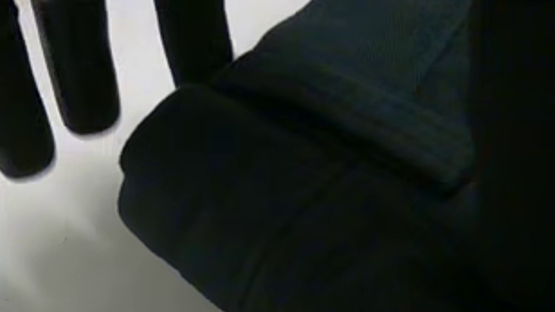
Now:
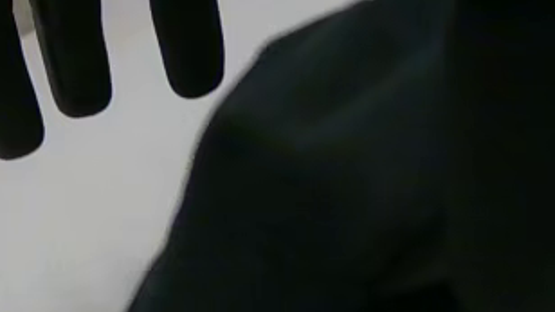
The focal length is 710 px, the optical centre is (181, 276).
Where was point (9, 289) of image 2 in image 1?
out of view
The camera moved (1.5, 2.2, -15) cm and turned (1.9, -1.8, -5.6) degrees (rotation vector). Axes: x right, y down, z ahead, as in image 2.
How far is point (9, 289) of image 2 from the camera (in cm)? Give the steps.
In image 1: out of view, so can't triangulate
Depth by eye ~ 34.1 cm
